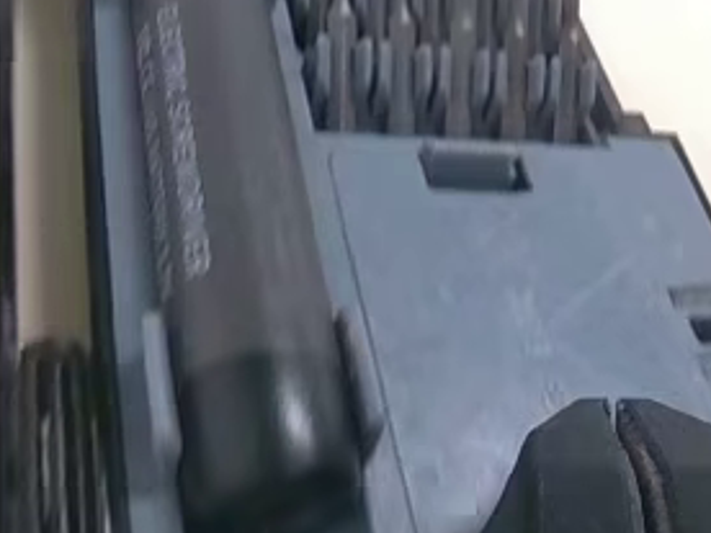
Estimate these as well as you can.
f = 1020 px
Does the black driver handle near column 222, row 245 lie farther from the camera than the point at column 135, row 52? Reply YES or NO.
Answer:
NO.
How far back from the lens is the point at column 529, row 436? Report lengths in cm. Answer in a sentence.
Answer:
The point at column 529, row 436 is at a depth of 9.2 cm.
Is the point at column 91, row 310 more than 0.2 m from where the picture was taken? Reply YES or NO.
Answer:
NO.
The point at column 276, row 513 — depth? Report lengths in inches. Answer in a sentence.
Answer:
The range from the camera to the point at column 276, row 513 is 3.4 in.
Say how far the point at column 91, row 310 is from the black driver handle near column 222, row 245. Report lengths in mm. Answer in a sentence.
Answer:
Measured point to point, the point at column 91, row 310 and the black driver handle near column 222, row 245 are 17 mm apart.
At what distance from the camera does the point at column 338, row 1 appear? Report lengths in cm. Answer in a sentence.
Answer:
The distance between the lens and the point at column 338, row 1 is 14.1 cm.
